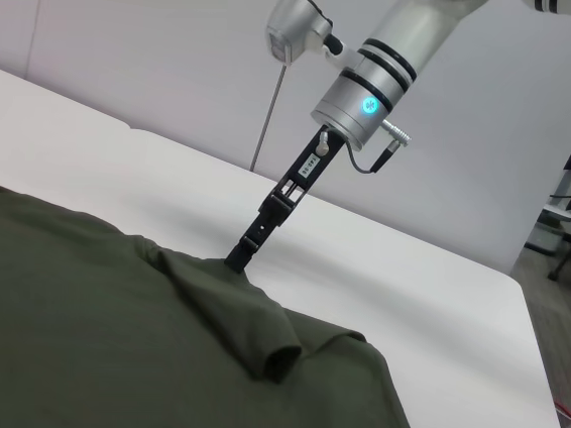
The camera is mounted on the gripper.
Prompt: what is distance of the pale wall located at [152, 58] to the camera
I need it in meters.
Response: roughly 0.876 m

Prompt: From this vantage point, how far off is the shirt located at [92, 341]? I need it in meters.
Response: roughly 0.407 m

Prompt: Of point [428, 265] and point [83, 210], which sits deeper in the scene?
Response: point [428, 265]

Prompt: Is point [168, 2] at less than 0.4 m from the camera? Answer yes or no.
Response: no

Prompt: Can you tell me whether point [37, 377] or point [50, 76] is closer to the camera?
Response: point [37, 377]

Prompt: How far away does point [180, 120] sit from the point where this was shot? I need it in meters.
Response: roughly 0.895 m

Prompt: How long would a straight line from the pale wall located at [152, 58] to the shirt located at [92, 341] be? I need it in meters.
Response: roughly 0.563 m

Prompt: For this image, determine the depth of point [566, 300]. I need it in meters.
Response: roughly 3.024 m

